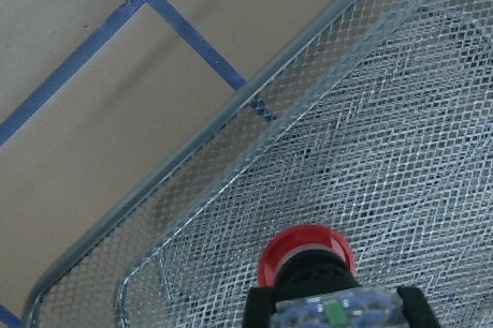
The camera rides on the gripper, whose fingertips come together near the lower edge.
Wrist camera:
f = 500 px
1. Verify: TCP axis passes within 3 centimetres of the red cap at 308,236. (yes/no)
yes
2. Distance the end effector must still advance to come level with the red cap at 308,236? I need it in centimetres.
3.8 centimetres forward.
